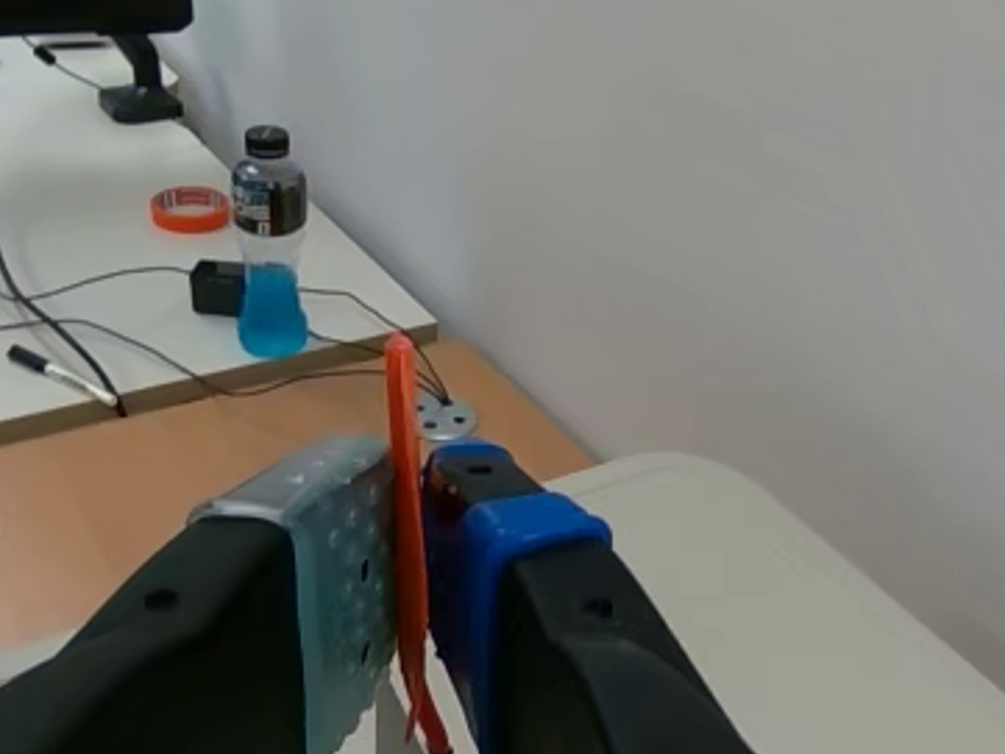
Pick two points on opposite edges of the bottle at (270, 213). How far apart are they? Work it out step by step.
Actual size ~ 22.0 cm
Edge pixels: (266, 126), (278, 354)
Size in the image = sqrt((278 - 266)**2 + (354 - 126)**2) = 228 px
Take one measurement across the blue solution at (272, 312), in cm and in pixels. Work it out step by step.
Actual size ~ 9.0 cm
Edge pixels: (272, 265), (272, 357)
Size in the image = 357 - 265 = 92 px
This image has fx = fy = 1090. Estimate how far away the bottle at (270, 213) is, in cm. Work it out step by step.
Depth = focal length * actual size / size in the image = 1090 * 22.0 / 228 = 105.2 cm
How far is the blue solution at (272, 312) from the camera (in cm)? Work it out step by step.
Depth = focal length * actual size / size in the image = 1090 * 9.0 / 92 = 106.6 cm
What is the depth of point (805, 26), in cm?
69.9
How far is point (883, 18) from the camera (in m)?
0.652
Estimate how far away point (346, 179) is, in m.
1.286
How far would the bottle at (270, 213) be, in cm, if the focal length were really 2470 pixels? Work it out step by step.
Depth = focal length * actual size / size in the image = 2470 * 22.0 / 228 = 238.3 cm
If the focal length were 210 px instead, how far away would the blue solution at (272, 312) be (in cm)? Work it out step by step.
Depth = focal length * actual size / size in the image = 210 * 9.0 / 92 = 20.5 cm
